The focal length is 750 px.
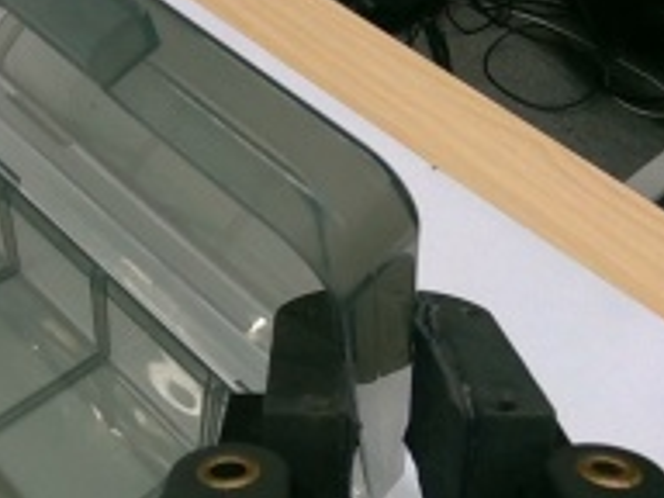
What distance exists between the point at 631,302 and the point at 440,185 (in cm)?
9.2

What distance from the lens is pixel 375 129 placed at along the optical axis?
13.82 inches

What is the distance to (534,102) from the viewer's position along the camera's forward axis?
1.58 metres

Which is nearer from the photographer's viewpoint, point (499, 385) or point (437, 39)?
point (499, 385)

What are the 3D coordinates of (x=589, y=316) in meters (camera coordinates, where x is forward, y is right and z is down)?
(0.291, 0.099, 0.026)

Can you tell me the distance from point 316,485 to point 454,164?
0.32 metres

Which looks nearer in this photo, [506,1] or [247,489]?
[247,489]

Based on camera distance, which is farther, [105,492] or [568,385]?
[568,385]

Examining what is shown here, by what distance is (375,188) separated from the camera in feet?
0.29

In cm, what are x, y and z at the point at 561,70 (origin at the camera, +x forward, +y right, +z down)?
(167.4, 49.7, -38.2)

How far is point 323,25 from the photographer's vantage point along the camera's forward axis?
0.45m

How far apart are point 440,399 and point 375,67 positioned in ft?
1.18

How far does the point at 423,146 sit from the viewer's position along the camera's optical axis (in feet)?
1.26

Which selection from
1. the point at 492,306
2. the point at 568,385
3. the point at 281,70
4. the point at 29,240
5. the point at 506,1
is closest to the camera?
the point at 29,240

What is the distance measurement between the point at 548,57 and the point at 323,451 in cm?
175.2

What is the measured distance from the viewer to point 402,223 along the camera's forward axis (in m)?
0.09

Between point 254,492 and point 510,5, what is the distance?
1884 mm

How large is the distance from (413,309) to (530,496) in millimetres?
32

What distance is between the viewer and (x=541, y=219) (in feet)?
1.19

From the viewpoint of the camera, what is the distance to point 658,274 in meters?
0.35

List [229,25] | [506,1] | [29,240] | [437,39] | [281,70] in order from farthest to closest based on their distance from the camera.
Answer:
1. [506,1]
2. [437,39]
3. [229,25]
4. [281,70]
5. [29,240]

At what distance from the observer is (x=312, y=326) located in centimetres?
9.4

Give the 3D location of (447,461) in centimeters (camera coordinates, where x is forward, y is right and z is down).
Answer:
(8.2, 1.3, 2.4)
